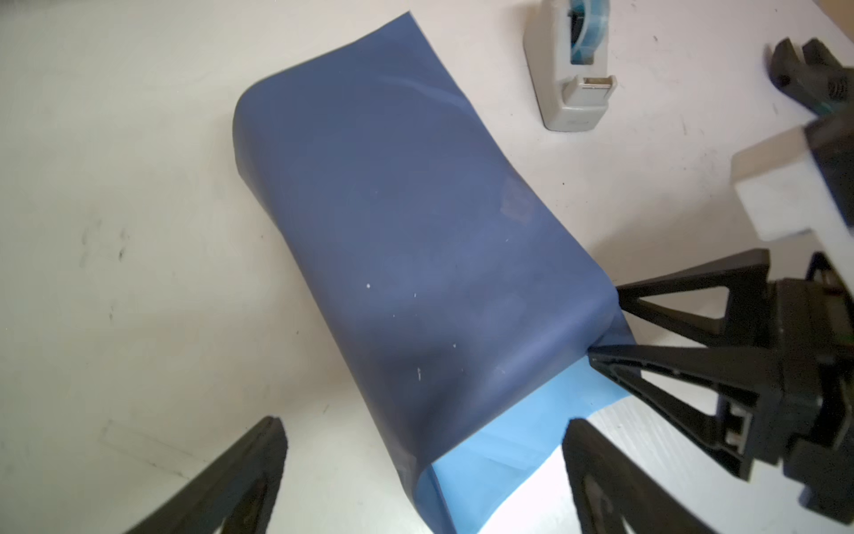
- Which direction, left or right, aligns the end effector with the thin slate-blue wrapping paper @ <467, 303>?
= right
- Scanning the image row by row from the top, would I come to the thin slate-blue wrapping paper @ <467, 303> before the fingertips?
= yes
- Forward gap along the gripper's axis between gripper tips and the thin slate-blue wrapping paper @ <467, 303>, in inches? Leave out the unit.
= 2.5
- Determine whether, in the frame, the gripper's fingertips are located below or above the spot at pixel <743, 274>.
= below
